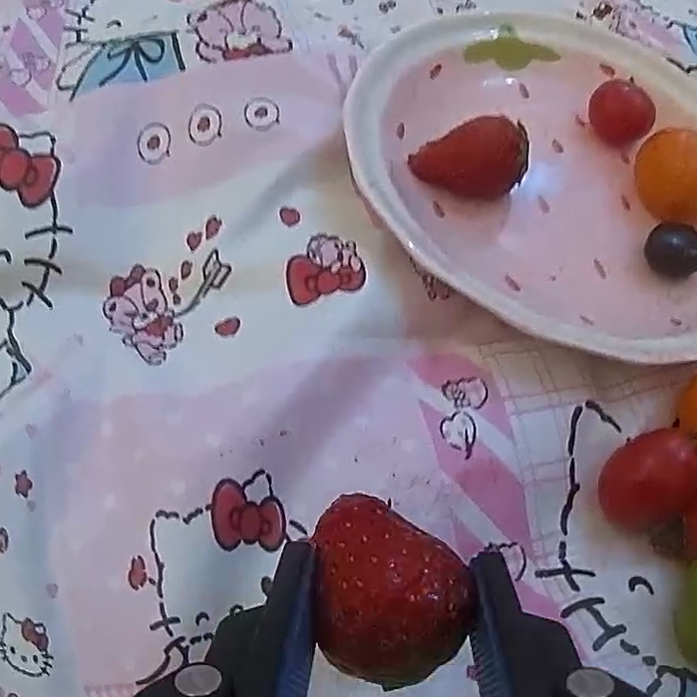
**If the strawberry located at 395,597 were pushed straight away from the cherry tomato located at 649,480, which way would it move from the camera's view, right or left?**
Left

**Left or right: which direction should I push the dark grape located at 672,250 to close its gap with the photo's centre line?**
Left

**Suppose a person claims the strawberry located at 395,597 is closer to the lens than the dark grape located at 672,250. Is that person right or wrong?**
Right

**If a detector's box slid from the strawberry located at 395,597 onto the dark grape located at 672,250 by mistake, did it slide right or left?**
Right

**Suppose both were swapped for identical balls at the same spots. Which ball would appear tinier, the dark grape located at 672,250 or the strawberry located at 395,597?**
The dark grape

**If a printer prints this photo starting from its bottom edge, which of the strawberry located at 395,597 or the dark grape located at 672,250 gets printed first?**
The strawberry

